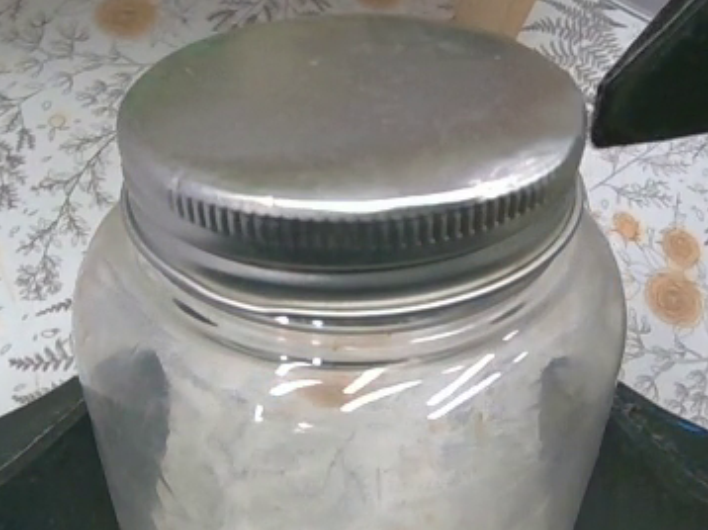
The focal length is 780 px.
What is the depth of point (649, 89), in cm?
13.3
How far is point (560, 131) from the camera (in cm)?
8.1
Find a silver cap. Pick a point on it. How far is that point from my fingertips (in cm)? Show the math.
Where the fingertips would meet: at (353, 362), depth ~ 14.9 cm
Silver cap: at (311, 147), depth ~ 7.5 cm
Ahead = object depth - fingertip depth = 7.5 - 14.9 = -7.4 cm
Right of the fingertips ~ -0.3 cm
Down from the fingertips ~ -3.0 cm
Straight-line distance = sqrt(ahead**2 + right**2 + down**2) = sqrt((-7.4)**2 + (-0.3)**2 + (-3.0)**2) = 8.0 cm
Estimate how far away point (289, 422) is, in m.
0.078
